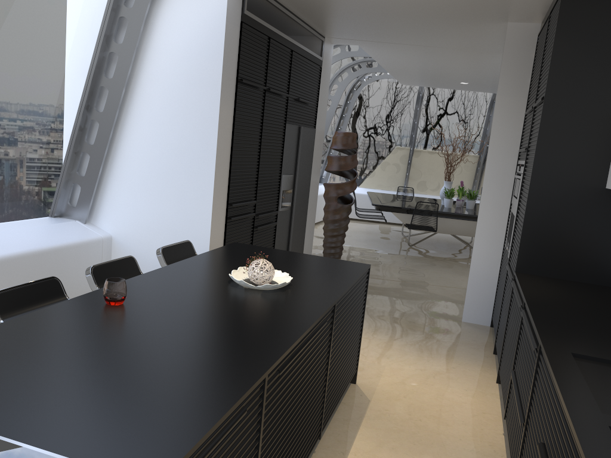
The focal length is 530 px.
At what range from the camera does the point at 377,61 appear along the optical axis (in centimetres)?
775

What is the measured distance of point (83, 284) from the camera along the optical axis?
14.7ft

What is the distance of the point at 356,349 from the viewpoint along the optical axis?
3524 millimetres

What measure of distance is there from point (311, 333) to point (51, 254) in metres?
2.67

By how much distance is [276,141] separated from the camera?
5.48 meters

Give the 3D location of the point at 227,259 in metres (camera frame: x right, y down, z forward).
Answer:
(-0.49, 0.19, 3.28)

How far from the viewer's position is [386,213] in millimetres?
11839

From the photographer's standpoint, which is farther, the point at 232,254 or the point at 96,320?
the point at 232,254

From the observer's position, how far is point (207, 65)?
4.24 metres

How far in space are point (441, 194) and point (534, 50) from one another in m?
4.80

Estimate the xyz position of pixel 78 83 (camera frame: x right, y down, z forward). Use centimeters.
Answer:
(-187, -120, 435)

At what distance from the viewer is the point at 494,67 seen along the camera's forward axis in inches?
288

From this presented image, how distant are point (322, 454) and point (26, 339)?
1.66m

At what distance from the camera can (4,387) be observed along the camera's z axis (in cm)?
149

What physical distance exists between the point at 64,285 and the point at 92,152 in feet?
3.82

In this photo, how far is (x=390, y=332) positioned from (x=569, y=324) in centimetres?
228

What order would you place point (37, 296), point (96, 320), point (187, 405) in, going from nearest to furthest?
point (187, 405), point (96, 320), point (37, 296)

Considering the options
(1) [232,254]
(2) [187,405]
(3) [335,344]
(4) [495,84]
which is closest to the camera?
(2) [187,405]

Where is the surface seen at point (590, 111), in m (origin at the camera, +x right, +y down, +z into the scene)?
(1.90, -0.78, 3.53)

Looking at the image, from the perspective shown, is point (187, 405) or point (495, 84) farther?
point (495, 84)

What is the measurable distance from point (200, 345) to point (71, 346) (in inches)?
17.0

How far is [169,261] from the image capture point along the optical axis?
11.4ft
